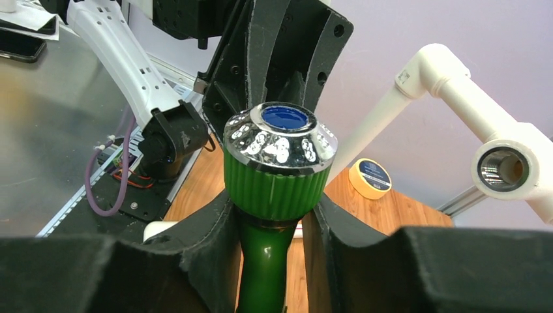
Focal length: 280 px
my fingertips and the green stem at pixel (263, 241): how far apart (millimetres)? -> 49 mm
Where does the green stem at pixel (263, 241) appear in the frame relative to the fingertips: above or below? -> below
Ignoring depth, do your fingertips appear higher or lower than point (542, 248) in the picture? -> higher
